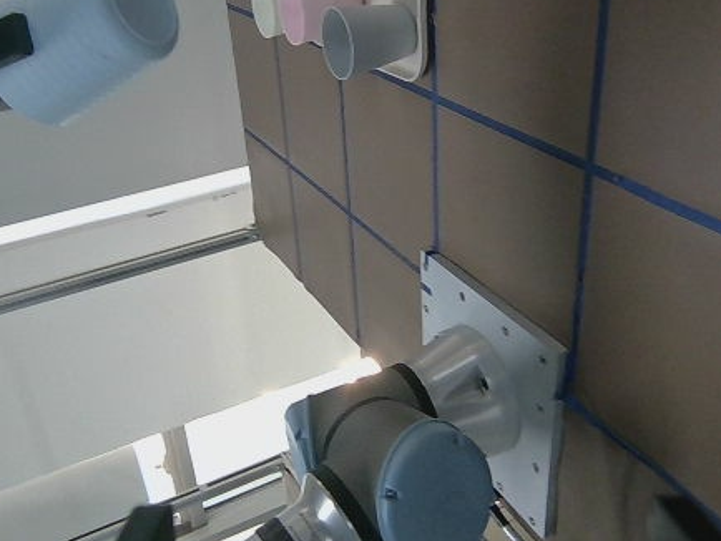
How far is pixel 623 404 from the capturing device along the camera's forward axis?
68.7 centimetres

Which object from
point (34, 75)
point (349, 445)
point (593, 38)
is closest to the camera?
point (34, 75)

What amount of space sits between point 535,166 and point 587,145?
76 mm

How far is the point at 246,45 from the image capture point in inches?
52.67

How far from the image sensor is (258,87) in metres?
1.346

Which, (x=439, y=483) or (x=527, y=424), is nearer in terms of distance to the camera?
(x=439, y=483)

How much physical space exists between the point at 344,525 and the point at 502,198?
34.1cm

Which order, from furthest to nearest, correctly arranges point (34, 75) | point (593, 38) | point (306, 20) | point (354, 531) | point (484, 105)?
point (306, 20), point (484, 105), point (354, 531), point (593, 38), point (34, 75)

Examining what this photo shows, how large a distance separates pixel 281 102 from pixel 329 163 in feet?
0.601

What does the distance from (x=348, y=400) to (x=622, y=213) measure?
13.07 inches

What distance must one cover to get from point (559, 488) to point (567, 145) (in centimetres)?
38.0

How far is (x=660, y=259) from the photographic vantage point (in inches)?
23.39

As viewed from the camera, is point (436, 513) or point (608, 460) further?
point (608, 460)

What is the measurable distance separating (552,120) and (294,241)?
807mm

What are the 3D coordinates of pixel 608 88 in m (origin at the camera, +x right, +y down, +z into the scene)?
(0.190, -0.139, 0.588)

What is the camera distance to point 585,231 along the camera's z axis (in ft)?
2.179

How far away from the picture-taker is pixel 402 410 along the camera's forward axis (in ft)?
2.379

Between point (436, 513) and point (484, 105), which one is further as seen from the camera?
point (484, 105)

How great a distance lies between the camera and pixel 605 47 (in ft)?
1.899

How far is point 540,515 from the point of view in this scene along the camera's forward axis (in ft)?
2.803

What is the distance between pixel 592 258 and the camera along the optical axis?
667 millimetres

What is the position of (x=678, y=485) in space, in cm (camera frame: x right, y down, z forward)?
(26.4, 17.8, 65.3)

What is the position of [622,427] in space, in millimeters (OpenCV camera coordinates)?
(233, 140, 699)
